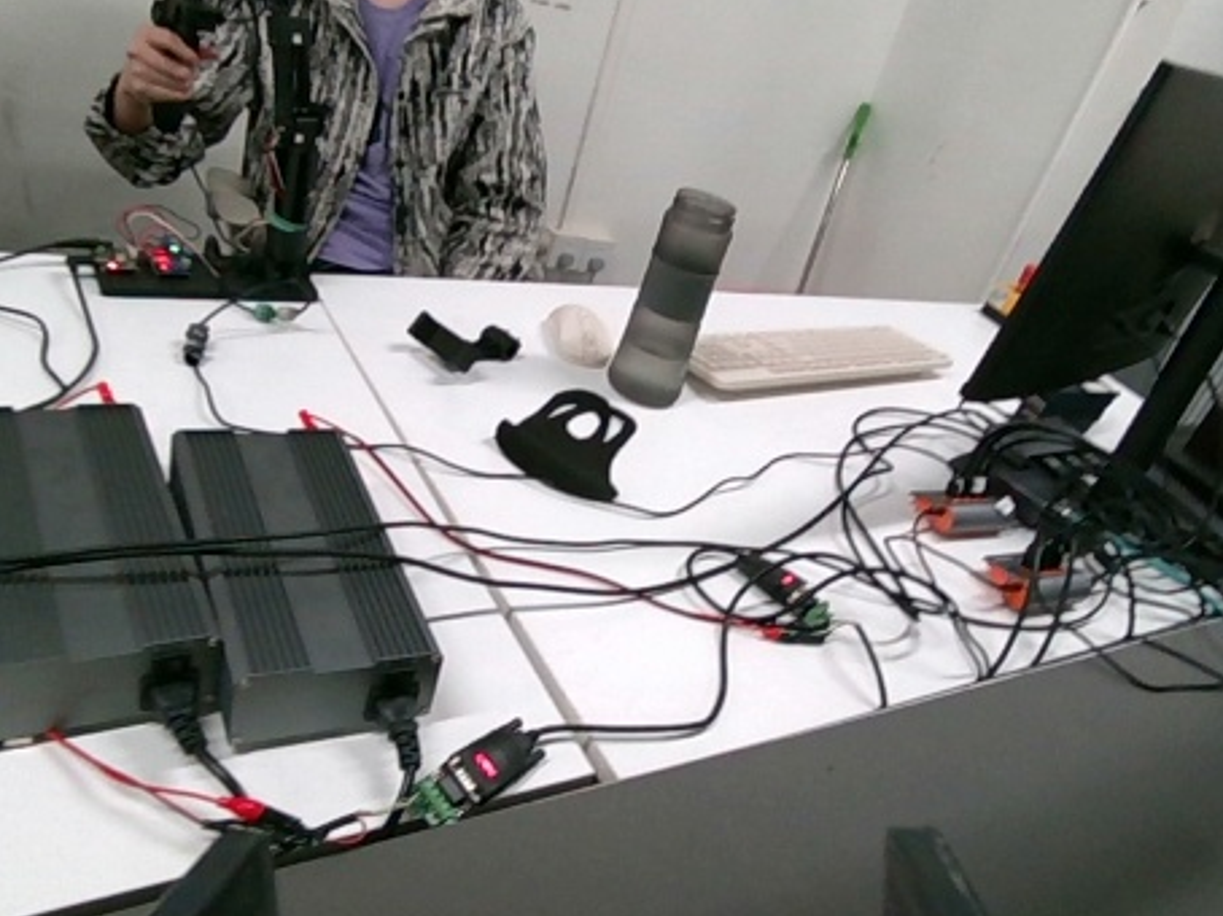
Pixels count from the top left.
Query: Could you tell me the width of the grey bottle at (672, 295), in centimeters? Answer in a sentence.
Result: Measured across, the grey bottle at (672, 295) comes to 6.7 cm.
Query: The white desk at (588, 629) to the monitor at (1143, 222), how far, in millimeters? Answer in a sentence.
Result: The straight-line distance between the white desk at (588, 629) and the monitor at (1143, 222) is 616 mm.
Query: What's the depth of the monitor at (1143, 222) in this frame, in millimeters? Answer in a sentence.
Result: The monitor at (1143, 222) is at a depth of 928 mm.
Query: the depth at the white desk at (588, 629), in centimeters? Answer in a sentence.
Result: Along the camera's viewing axis, the white desk at (588, 629) is 76.9 cm out.
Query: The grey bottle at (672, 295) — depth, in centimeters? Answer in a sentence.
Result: The range from the camera to the grey bottle at (672, 295) is 102.4 cm.
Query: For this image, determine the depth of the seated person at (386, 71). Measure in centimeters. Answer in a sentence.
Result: The seated person at (386, 71) is at a depth of 147.8 cm.
